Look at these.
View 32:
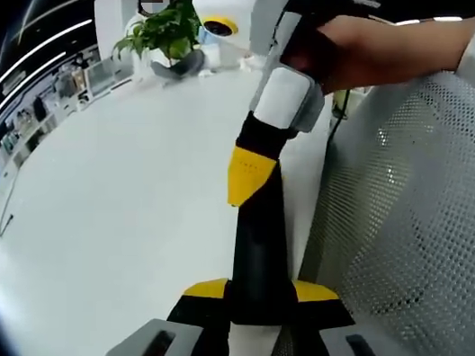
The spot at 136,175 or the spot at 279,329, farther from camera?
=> spot at 136,175
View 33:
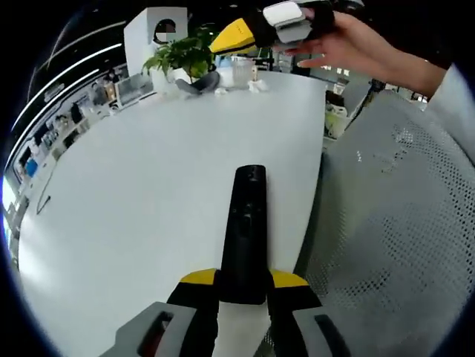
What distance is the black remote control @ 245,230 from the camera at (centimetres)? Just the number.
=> 12.5
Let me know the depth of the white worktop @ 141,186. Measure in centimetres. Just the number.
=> 19.3
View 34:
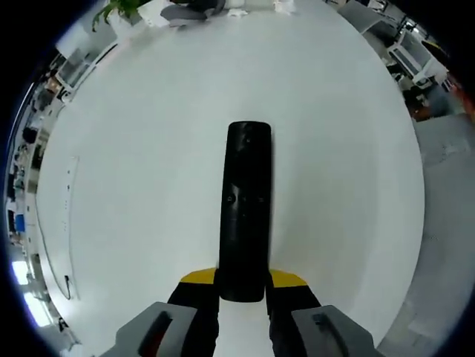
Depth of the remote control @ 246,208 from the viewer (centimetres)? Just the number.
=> 11.4
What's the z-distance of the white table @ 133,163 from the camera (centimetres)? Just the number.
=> 14.0
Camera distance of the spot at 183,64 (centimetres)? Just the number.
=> 15.9
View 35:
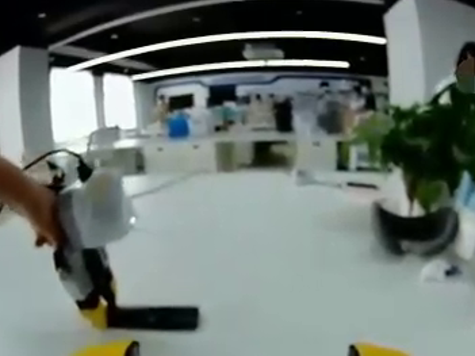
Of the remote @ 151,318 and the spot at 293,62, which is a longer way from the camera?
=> spot at 293,62
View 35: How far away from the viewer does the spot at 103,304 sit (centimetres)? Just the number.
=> 31.3
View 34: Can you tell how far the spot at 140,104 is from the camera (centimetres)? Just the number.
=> 15.2
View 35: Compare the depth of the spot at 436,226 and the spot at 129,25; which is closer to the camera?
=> spot at 436,226
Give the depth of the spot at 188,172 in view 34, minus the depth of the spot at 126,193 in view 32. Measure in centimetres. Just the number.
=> -6.5
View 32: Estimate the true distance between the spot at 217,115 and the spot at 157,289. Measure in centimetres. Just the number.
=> 26.6
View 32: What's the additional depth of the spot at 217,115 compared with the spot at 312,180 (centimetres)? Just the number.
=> 12.2
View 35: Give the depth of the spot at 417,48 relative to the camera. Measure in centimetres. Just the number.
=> 237.6
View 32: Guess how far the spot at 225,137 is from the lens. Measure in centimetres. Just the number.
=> 25.3
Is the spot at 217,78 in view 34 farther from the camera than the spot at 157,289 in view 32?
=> yes
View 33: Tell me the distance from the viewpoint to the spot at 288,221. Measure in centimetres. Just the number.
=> 15.7
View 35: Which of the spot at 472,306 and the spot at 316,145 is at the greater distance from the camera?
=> spot at 316,145
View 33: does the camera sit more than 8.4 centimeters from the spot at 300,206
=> yes
